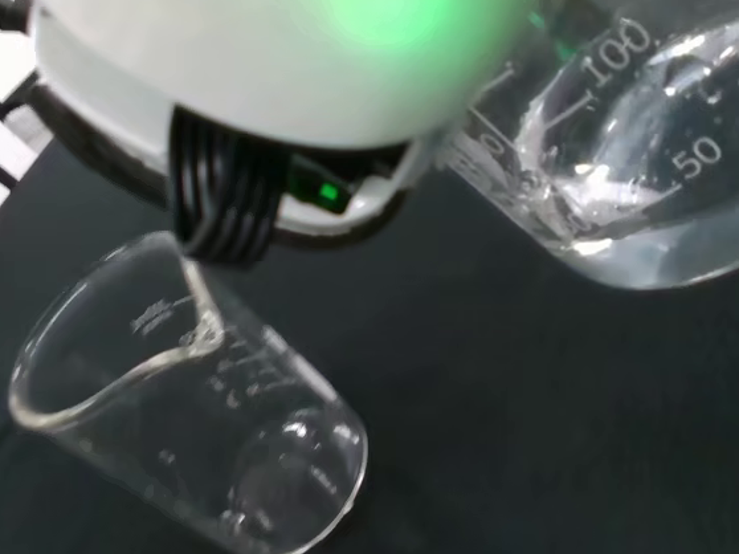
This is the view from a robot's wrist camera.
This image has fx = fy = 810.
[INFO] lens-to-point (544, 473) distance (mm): 241
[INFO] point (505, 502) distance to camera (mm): 241
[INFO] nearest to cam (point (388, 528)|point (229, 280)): point (388, 528)
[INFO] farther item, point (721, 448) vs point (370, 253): point (370, 253)
